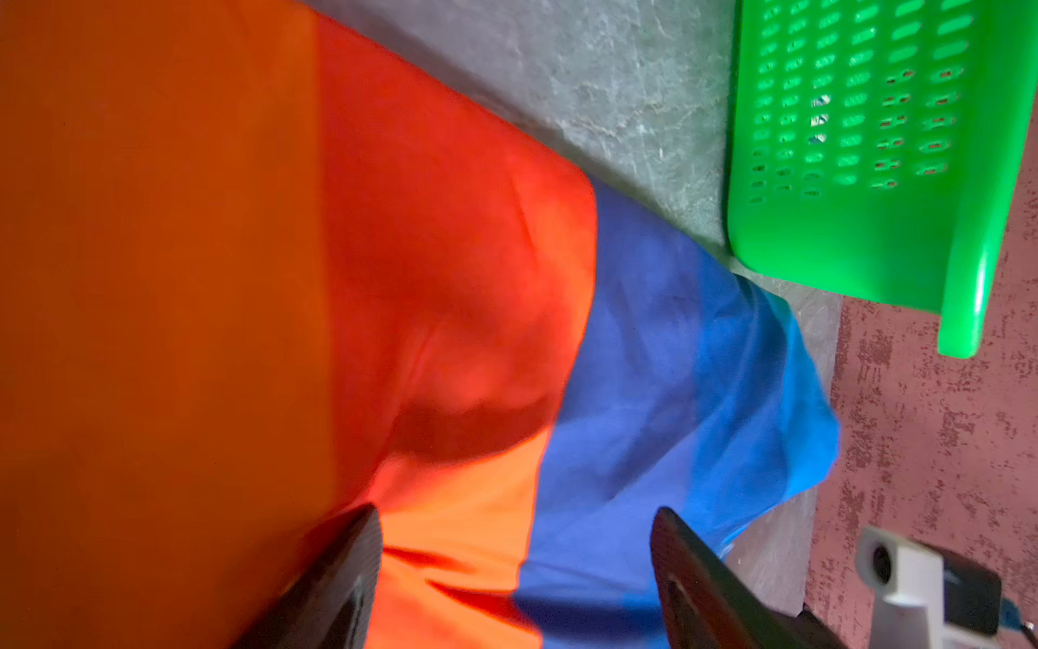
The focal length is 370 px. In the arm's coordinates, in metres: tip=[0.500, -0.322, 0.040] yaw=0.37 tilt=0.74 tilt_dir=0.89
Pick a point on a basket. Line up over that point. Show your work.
Basket: at (884, 95)
Where the gripper would land: (477, 503)
Gap right in the image ≈ 0.152 m
Gap up in the image ≈ 0.126 m
Image right, in the arm's axes = (cos(yaw), sin(yaw)) = (cos(0.37), sin(0.37)) = (0.932, 0.362)
Image up, in the arm's axes = (-sin(yaw), cos(yaw)) = (-0.362, 0.932)
Move = gap right * image right + gap up * image up = 0.152 * (0.932, 0.362) + 0.126 * (-0.362, 0.932) = (0.096, 0.172) m
New position = tip + move = (0.500, -0.322) + (0.096, 0.172) = (0.596, -0.150) m
Length of the move = sqrt(0.096^2 + 0.172^2) = 0.197 m
Lined up already (within 0.02 m)? 0.197 >= 0.02, so no
